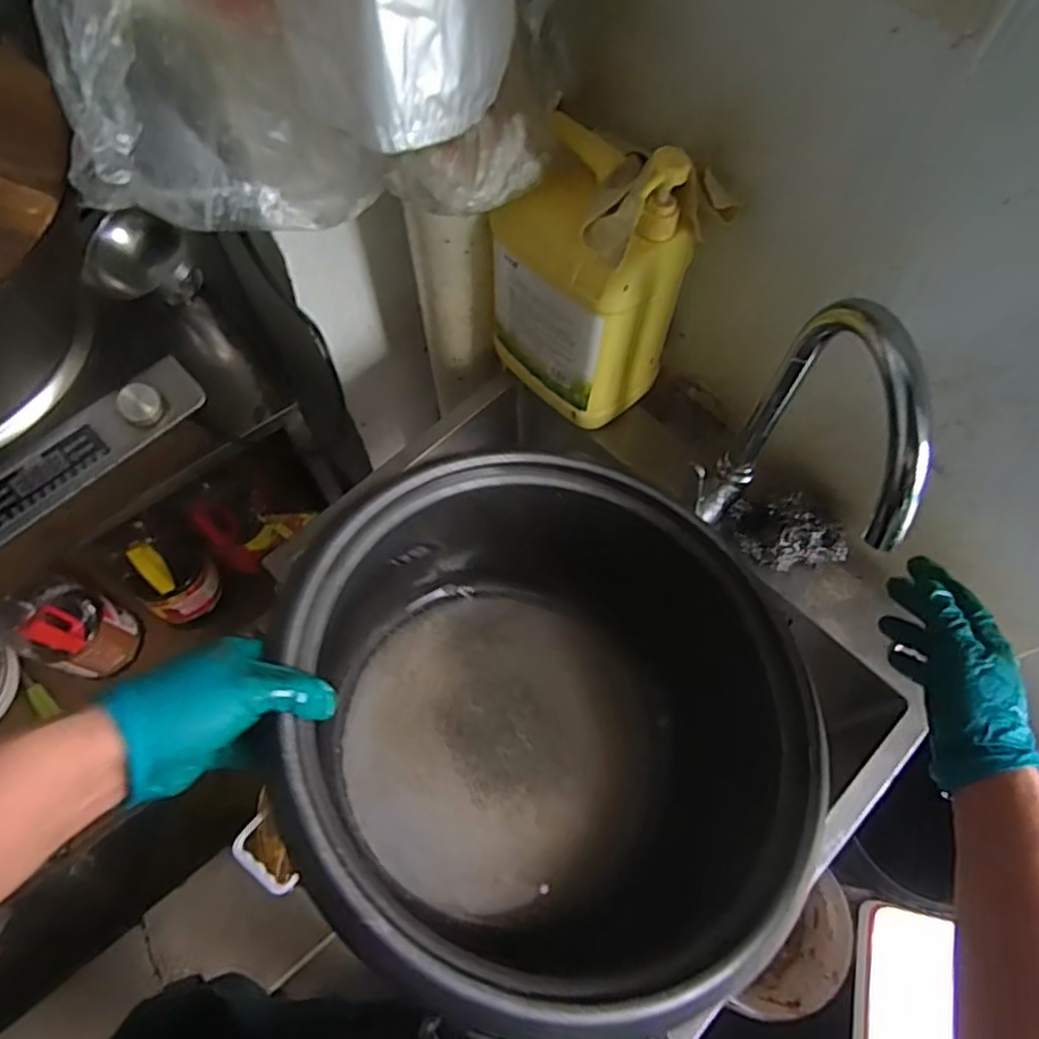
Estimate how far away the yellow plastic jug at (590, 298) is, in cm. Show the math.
Endpoints: (586, 128), (586, 429)
True size: about 30.0 cm
Apparent size = 429 - 128 = 301 px
Focal length: about 670 px
Depth = focal length * true size / apparent size = 670 * 30.0 / 301 = 66.8 cm
